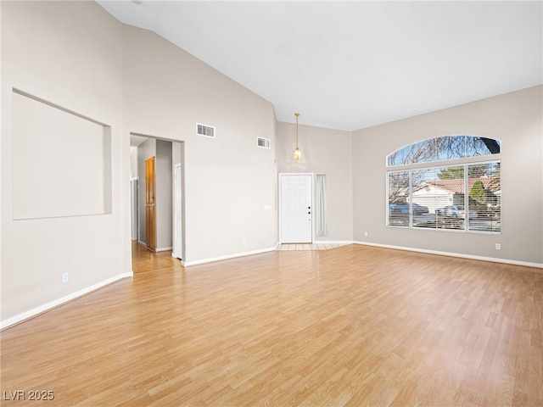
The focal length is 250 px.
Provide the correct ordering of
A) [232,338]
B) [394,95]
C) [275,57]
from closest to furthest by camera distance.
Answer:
[232,338], [275,57], [394,95]

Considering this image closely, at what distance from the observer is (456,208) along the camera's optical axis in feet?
18.8

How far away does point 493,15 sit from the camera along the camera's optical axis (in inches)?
122

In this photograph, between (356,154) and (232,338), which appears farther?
(356,154)

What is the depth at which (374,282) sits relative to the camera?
3.85 metres

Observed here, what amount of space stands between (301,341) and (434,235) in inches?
212

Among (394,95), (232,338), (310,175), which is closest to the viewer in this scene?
(232,338)

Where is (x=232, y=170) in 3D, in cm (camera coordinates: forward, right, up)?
(558, -90, 74)

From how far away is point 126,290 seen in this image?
11.7 ft

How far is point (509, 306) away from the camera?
9.76 ft

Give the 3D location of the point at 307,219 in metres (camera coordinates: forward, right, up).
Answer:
(7.48, 1.10, -0.48)

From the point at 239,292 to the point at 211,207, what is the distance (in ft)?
7.49

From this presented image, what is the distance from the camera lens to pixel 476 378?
5.72 feet

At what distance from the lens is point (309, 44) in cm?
401

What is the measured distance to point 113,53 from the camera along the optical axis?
396cm

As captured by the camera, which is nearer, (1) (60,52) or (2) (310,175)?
(1) (60,52)

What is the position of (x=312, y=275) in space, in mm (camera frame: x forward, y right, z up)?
(4219, 707, -1247)

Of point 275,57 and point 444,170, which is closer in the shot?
point 275,57

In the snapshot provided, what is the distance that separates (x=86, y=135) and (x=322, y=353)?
4159 millimetres

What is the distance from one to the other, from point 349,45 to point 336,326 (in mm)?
4059

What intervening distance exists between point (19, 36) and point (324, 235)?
23.5 feet

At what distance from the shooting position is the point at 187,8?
12.2ft

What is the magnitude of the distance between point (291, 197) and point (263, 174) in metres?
1.62
